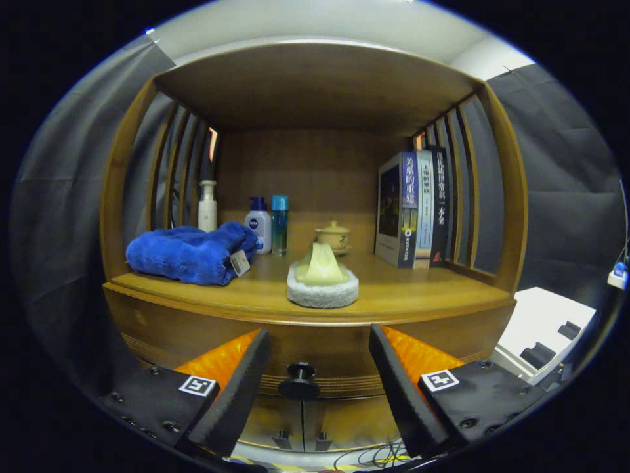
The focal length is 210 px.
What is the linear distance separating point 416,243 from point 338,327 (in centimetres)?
26.0

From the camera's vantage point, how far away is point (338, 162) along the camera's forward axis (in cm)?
53.9

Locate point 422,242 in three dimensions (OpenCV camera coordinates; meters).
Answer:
(0.198, 0.010, 0.362)

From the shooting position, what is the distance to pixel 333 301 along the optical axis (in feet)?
0.64

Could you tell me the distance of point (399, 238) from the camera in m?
0.38

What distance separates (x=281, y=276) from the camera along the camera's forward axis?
308mm

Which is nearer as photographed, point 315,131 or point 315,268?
point 315,268

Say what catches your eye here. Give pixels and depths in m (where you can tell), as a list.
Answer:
- white pump bottle (207, 206): 0.451 m
- folded blue towel (191, 253): 0.229 m
- small lidded cup (333, 238): 0.460 m
- white lotion bottle (260, 223): 0.466 m
- white box (543, 328)
- pale handle (322, 281): 0.201 m

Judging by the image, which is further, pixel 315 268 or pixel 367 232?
pixel 367 232

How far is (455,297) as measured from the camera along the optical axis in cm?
20.8

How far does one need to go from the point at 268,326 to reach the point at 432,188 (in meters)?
0.37

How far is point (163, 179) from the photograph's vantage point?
1.044 ft

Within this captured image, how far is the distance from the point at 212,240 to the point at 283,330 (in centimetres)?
16.1

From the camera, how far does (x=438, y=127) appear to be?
36.7 cm

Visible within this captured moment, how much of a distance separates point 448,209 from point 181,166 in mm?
553

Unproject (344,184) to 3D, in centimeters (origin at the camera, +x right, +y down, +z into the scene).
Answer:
(7.7, -15.7, 54.3)

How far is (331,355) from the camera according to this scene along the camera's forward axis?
18.0 cm

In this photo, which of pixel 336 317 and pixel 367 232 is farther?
pixel 367 232
